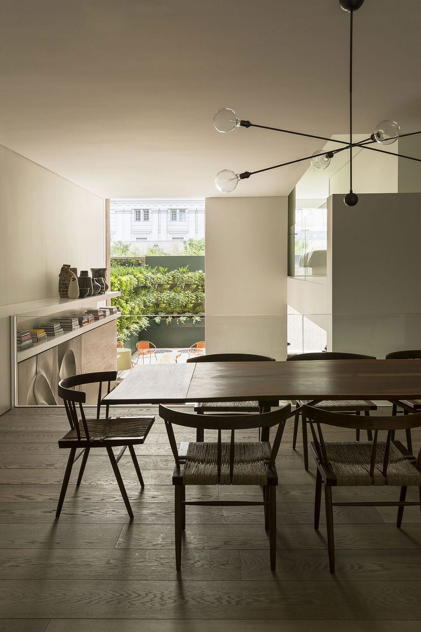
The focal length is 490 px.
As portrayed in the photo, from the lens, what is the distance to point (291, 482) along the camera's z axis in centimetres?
289

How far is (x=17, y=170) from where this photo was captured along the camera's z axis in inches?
205

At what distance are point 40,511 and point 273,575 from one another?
1.27 m

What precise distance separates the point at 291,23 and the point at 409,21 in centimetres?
62

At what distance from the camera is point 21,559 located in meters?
2.16

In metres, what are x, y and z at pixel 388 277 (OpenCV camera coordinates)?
(1.91, -0.42, 5.27)

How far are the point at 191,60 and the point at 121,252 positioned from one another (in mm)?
18615

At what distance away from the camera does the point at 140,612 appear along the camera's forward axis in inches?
71.9

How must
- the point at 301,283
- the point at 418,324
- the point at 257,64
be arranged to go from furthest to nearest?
the point at 301,283
the point at 418,324
the point at 257,64

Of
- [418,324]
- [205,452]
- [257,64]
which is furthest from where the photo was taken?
[418,324]

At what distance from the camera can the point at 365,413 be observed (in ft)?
10.4

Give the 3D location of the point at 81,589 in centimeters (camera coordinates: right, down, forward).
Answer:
(-51, 108, 195)

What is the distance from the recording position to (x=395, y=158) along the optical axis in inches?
246

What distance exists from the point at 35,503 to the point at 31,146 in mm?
3656

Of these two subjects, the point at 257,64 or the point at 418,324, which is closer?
the point at 257,64

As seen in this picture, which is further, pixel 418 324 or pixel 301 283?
pixel 301 283

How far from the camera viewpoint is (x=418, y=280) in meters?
5.23

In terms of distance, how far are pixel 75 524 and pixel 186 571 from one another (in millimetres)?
680

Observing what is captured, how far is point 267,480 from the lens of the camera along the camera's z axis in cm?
207

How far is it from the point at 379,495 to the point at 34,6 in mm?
3076

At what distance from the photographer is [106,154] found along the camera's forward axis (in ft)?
17.6

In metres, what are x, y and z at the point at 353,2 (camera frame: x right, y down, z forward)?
(0.67, -1.46, 2.30)

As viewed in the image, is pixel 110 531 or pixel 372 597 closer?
pixel 372 597
